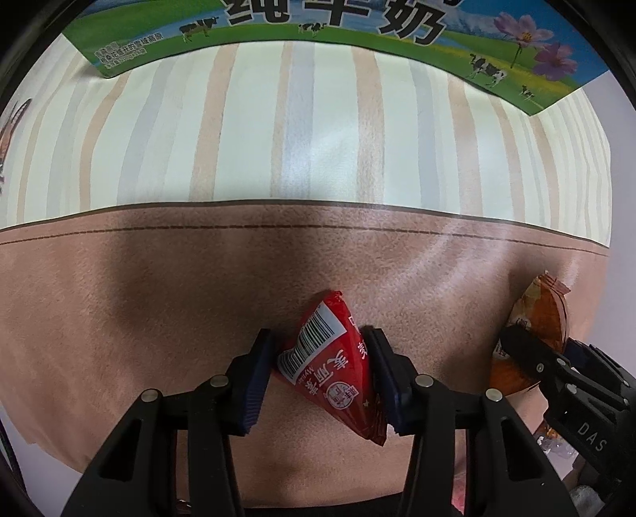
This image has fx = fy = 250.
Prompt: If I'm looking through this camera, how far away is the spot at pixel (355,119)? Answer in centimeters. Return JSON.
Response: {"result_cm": 9.6}

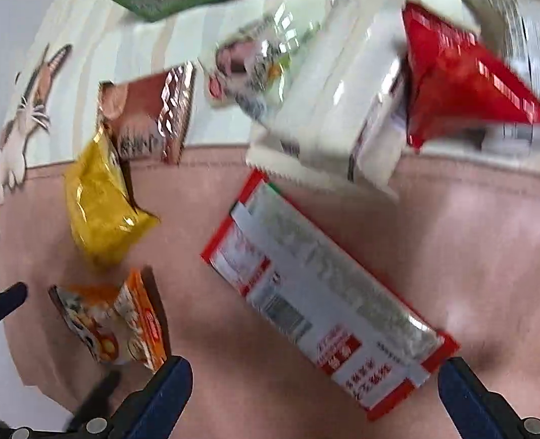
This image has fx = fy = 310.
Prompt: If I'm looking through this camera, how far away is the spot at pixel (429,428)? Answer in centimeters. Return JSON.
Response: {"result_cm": 13.0}

